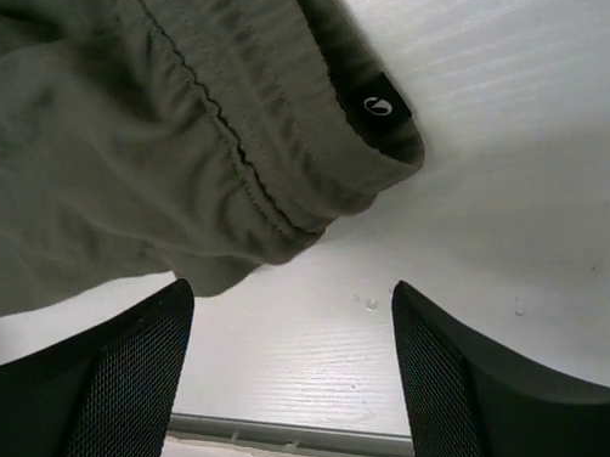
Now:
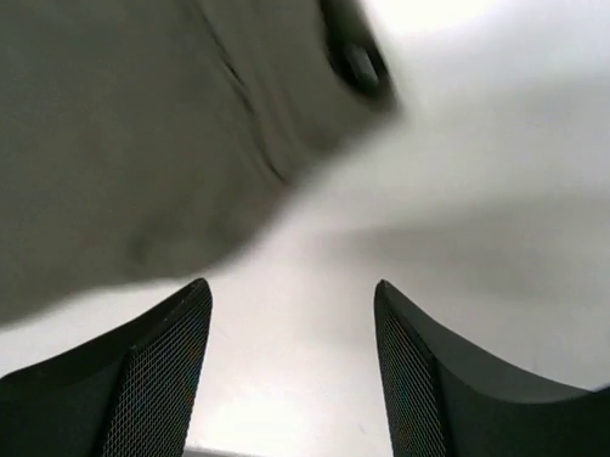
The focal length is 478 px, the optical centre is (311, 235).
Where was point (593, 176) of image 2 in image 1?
[543, 111]
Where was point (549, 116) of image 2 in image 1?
[480, 48]
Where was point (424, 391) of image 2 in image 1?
on the gripper
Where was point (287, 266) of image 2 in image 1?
hidden
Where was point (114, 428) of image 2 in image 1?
on the gripper
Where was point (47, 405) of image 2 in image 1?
on the gripper
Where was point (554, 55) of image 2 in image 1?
out of view
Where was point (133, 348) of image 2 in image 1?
on the gripper
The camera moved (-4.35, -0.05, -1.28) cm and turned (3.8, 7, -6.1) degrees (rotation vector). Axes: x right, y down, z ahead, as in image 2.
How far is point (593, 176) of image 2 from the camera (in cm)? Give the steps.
Same point in image 1: (543, 111)
Lens distortion: small
Corrected for the turn = (543, 111) rotated by (-3.8, -7, 6.1) degrees = (481, 170)
Parallax in x = 481 - 593 = -112 px
Pixels from centre = 481 - 311 = 170 px
Depth = (focal length · move right - pixels from centre · move ahead) / parallax = (478 · (-4.35) - 170 · (-1.28)) / (-112) = (-2079.3 - (-217.6)) / (-112) = -1861.7 / (-112) = 16.6 cm
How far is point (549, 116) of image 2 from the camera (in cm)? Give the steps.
Same point in image 1: (480, 48)
Lens distortion: small
Corrected for the turn = (480, 48) rotated by (-3.8, -7, 6.1) degrees = (430, 104)
Parallax in x = 430 - 549 = -119 px
Pixels from centre = 430 - 311 = 119 px
Depth = (focal length · move right - pixels from centre · move ahead) / parallax = (478 · (-4.35) - 119 · (-1.28)) / (-119) = (-2079.3 - (-152.32)) / (-119) = -1926.98 / (-119) = 16.2 cm
